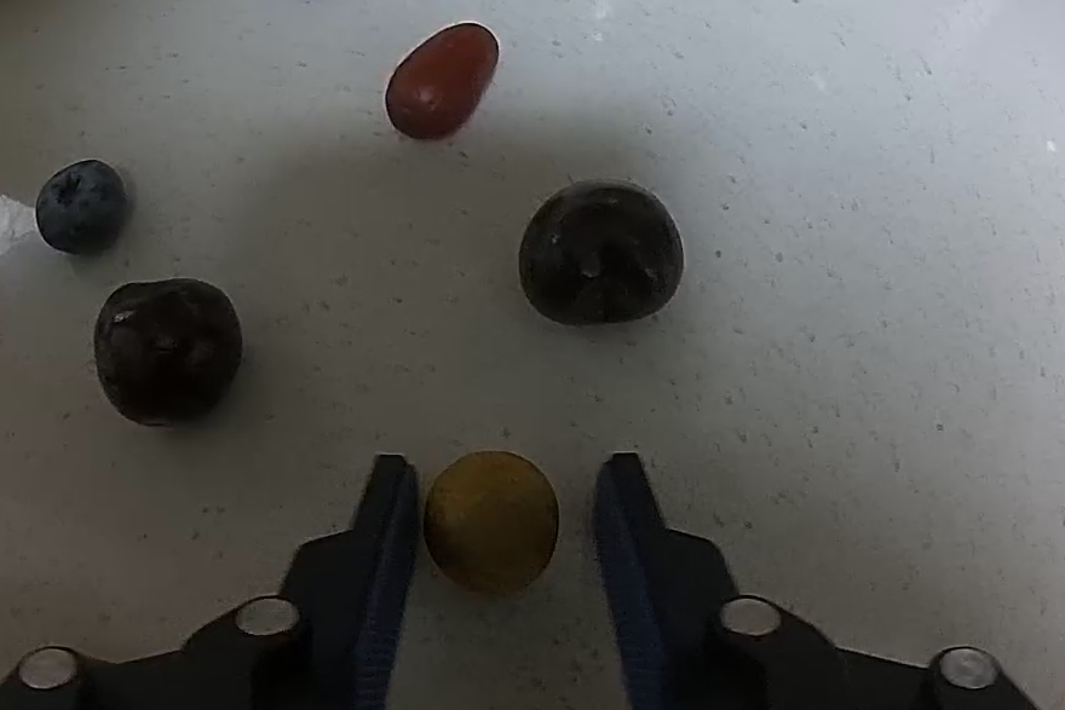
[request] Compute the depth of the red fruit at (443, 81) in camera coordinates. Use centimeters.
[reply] Approximately 15.8 centimeters.
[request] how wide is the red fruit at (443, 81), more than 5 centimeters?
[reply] No.
